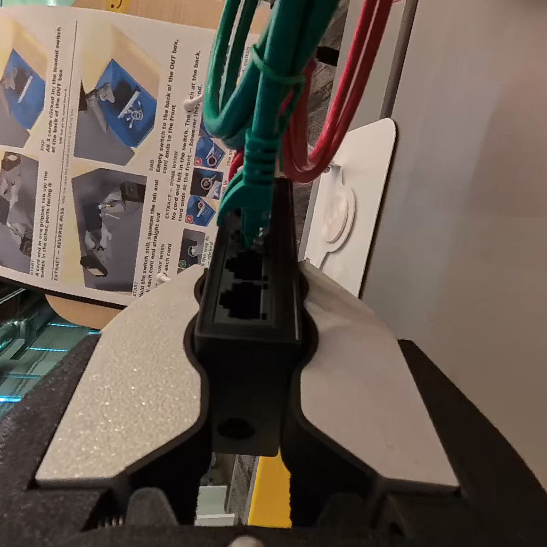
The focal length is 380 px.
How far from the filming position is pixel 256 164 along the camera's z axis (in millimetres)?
95

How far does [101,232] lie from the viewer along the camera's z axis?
39.4cm

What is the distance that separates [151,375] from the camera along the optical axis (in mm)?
79

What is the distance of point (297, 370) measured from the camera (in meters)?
0.08

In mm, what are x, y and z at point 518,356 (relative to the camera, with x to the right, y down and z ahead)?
(158, 55, 255)

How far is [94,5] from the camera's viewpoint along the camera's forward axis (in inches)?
14.73

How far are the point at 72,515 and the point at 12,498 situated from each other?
1.1 centimetres

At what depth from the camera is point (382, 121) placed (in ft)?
1.45

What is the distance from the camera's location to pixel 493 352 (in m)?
0.27

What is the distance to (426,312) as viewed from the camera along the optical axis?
13.21 inches

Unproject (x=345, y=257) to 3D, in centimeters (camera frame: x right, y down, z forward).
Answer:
(8.6, -1.7, 47.3)

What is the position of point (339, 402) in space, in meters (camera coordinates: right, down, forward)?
(0.013, 0.026, 0.076)

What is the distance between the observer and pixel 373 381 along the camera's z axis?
0.268ft
